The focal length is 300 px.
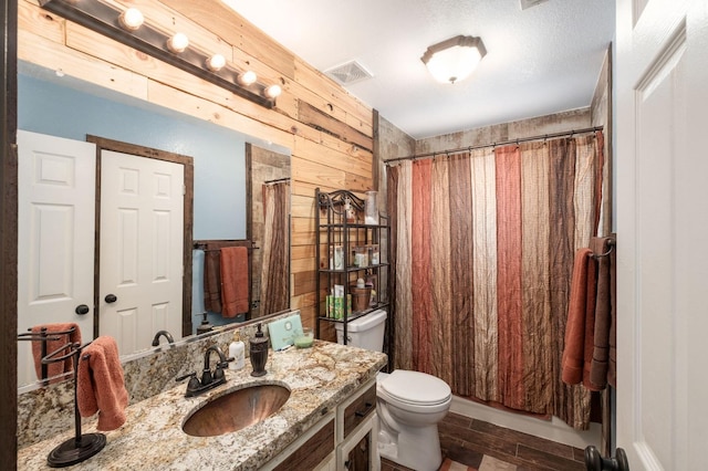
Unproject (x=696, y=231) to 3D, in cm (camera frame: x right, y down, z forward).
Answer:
(42, 0, 37)

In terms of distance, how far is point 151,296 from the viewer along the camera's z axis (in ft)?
3.76

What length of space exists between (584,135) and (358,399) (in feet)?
7.62

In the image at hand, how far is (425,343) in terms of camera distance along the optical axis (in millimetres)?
2535

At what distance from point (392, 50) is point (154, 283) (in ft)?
5.65

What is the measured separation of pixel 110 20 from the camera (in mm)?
1033

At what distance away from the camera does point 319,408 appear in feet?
3.26

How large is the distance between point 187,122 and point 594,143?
7.67 feet

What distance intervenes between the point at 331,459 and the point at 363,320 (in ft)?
3.46

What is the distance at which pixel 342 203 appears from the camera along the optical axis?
2180mm

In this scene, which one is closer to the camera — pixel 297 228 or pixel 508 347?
pixel 297 228

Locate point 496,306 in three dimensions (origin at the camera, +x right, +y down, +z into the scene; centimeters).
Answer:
(106, 53, 228)

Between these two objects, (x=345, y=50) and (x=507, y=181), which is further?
(x=507, y=181)

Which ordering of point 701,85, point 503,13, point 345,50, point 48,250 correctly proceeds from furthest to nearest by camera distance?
1. point 345,50
2. point 503,13
3. point 48,250
4. point 701,85

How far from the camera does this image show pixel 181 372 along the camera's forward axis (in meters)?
1.18

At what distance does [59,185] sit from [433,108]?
245 cm

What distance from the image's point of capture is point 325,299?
2.07 meters

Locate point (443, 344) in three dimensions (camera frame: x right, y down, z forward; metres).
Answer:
(0.72, 0.88, 2.47)

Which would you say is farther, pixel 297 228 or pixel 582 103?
pixel 582 103

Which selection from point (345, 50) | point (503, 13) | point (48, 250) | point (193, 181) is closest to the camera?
point (48, 250)

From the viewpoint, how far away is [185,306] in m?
1.24

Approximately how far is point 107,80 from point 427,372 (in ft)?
8.71

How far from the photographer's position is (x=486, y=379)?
7.63 feet
